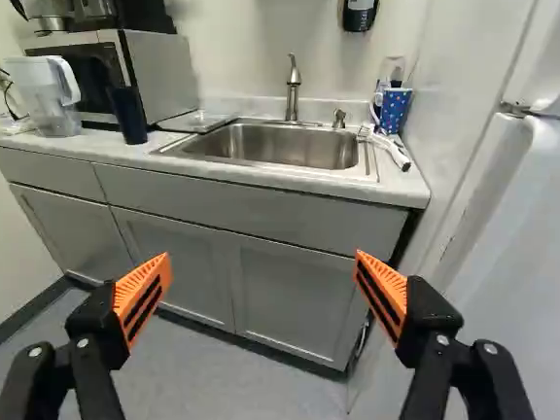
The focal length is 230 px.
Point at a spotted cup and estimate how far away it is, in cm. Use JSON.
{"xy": [394, 110], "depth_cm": 75.2}
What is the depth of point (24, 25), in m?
0.898
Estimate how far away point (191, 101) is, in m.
1.086
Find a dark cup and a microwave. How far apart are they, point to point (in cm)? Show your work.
Dark cup: at (129, 117), depth ≈ 69.8 cm
Microwave: at (159, 67), depth ≈ 87.0 cm
Difference across the image ≈ 25.5 cm
Depth difference = 87.0 - 69.8 = 17.2 cm
Straight-line distance = sqrt(difference across the image^2 + depth difference^2) = sqrt(25.5^2 + 17.2^2) = 30.8 cm
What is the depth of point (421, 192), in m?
0.460
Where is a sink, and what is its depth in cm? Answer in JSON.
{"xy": [282, 145], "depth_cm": 92.9}
